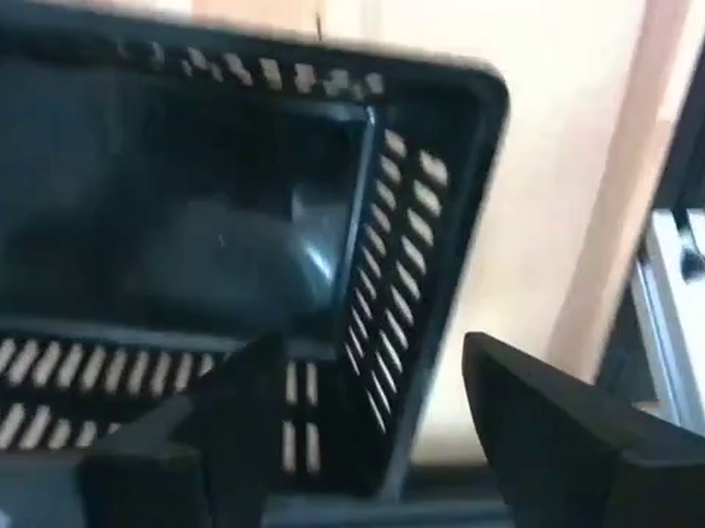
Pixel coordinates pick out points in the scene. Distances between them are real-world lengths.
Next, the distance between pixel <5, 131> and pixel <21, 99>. 0.4 in.
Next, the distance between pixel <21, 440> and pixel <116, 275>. 2.1 in.
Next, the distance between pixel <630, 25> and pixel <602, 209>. 2.3 in.
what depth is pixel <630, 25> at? 5.7 in.
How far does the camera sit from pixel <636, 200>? 6.6 in.
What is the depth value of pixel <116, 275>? 6.0 in.
